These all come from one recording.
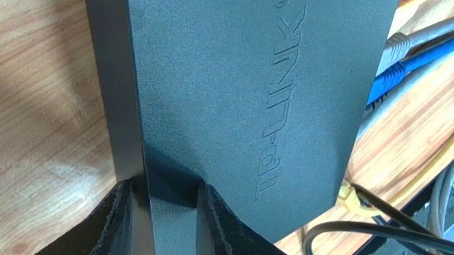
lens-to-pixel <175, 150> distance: 5 inches
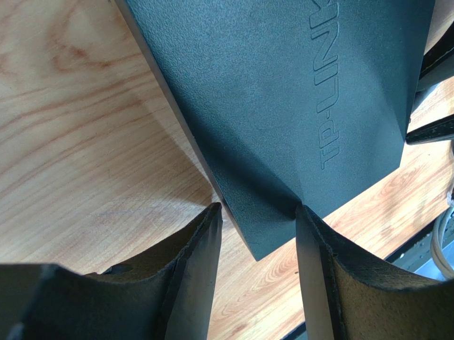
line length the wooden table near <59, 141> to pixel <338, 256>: 4 inches
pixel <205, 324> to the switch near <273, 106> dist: 3 inches
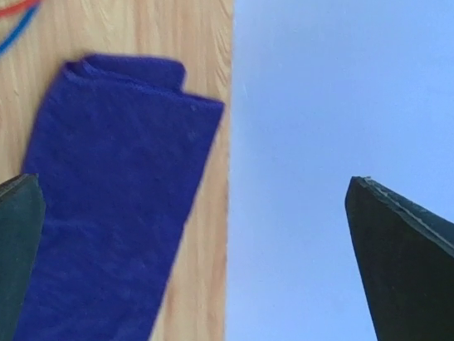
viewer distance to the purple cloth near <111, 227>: 19 inches
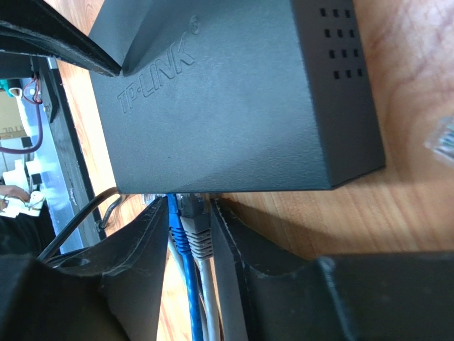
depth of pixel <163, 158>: 5 inches
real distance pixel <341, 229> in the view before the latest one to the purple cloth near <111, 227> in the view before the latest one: 9 inches
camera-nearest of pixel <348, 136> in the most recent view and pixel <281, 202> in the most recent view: pixel <348, 136> in the most recent view
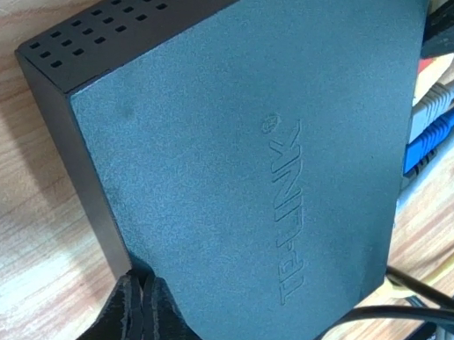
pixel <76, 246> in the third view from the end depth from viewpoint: 19 inches
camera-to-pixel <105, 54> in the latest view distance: 4 inches
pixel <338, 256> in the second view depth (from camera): 3 inches
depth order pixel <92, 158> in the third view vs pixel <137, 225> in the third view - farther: pixel <137, 225> in the third view
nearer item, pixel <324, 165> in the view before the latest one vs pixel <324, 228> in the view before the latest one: pixel <324, 165> in the view before the latest one
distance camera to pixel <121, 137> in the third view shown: 18 inches
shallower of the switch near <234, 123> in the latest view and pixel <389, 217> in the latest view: the switch near <234, 123> in the latest view
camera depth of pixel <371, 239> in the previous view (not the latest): 4 inches
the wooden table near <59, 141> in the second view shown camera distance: 4 inches
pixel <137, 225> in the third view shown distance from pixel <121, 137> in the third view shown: 4 inches
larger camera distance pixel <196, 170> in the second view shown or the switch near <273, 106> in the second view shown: pixel <196, 170> in the second view shown
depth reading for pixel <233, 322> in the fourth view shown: 3 inches
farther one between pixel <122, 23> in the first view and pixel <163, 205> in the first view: pixel <163, 205> in the first view
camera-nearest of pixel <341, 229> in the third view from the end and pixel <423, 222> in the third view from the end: pixel <423, 222> in the third view from the end
